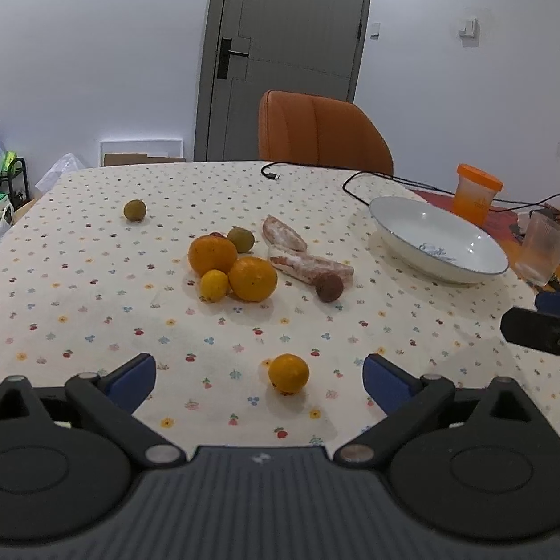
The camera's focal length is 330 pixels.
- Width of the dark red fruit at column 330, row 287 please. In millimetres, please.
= 27
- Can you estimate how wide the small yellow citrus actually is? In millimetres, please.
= 25
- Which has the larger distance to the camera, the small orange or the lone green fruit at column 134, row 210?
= lone green fruit
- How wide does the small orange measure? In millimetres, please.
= 26
